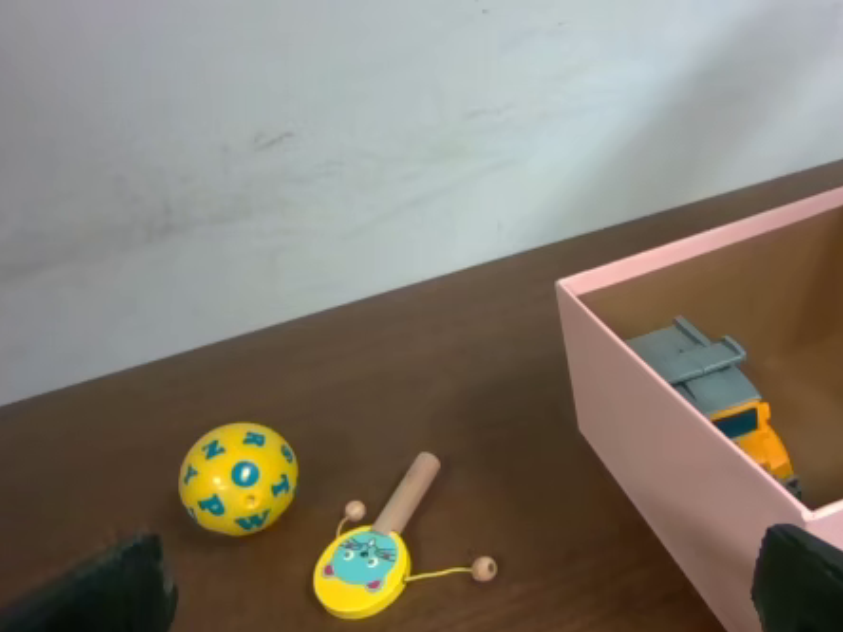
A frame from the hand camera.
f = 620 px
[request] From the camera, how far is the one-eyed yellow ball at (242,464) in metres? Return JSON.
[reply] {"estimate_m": 0.331}
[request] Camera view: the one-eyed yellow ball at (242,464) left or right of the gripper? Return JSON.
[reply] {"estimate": "left"}
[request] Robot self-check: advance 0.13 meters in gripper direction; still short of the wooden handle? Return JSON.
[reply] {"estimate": true}
